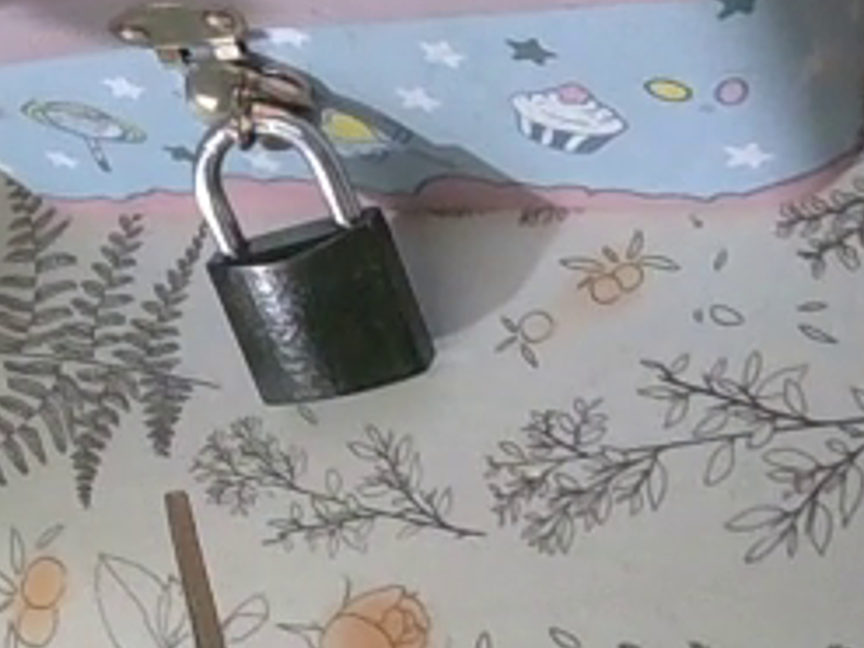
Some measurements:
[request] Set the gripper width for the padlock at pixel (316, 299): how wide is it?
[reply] 30 millimetres
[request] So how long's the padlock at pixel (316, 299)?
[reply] I'd guess 49 millimetres.
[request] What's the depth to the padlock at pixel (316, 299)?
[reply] The padlock at pixel (316, 299) sits about 223 millimetres away.
